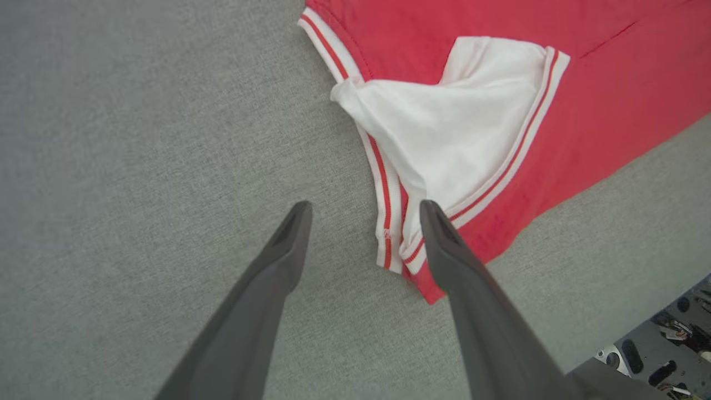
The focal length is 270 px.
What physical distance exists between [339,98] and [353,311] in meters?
0.126

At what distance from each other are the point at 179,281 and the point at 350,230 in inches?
4.22

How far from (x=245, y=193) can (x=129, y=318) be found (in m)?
0.103

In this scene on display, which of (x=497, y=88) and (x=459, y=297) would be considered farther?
(x=497, y=88)

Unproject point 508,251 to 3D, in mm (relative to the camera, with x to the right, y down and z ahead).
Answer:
(100, 40, 176)

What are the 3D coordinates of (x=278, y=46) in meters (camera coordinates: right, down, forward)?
(-0.049, -0.091, 0.170)

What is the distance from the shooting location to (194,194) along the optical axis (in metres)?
0.161

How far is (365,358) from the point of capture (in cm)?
16.8

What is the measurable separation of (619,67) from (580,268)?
0.143m

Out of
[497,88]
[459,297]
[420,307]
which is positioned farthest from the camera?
[420,307]

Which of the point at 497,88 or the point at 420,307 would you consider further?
the point at 420,307

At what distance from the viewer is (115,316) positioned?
156mm

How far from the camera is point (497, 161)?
0.158 metres

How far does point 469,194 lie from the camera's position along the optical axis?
15.7cm

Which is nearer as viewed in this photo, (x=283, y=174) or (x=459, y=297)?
(x=459, y=297)

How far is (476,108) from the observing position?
0.151 meters

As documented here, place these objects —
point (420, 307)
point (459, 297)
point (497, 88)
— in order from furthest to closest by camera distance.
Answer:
1. point (420, 307)
2. point (497, 88)
3. point (459, 297)

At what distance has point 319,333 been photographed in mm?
165

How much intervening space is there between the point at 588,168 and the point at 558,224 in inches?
1.60

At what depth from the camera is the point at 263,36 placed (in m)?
0.170

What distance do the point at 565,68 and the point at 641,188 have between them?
0.360 ft

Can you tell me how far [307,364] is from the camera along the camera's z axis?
0.540ft

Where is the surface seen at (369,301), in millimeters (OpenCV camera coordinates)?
(8, 70, 167)
